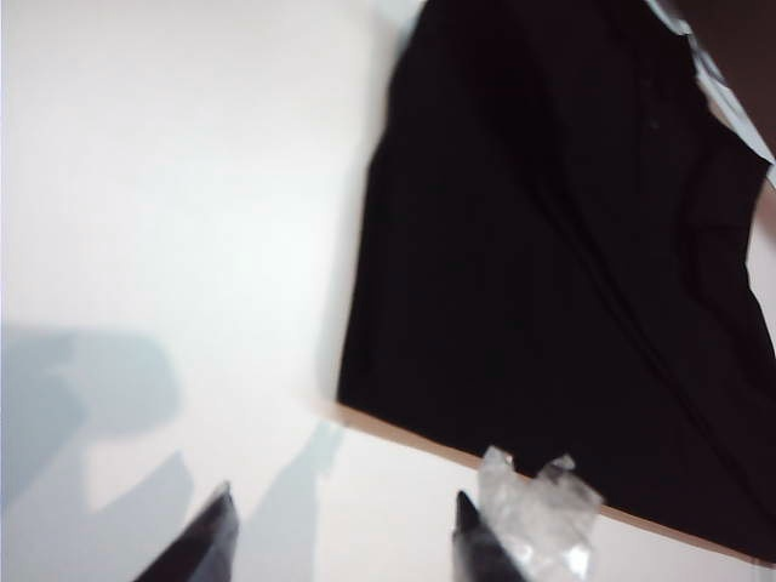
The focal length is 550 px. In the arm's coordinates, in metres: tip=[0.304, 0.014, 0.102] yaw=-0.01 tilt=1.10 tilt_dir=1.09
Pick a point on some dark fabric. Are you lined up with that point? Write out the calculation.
Dark fabric: pixel (553, 300)
Spot straight below the gripper: (175, 517)
Offset right in the picture ≈ 0.184 m
Offset up in the picture ≈ 0.115 m
Picture right, in the arm's axes = (cos(yaw), sin(yaw)) = (cos(-0.01), sin(-0.01)) = (1.000, -0.010)
Picture up, in the arm's axes = (-sin(yaw), cos(yaw)) = (0.010, 1.000)
Move = offset right × picture right + offset up × picture up = 0.184 × (1.000, -0.010) + 0.115 × (0.010, 1.000) = (0.185, 0.113) m
Goal = tip + move = (0.304, 0.014) + (0.185, 0.113) = (0.489, 0.127) m
Length of the move = √(0.185² + 0.113²) = 0.217 m
Lined up (within 0.02 m)? 0.217 ≥ 0.02, so no
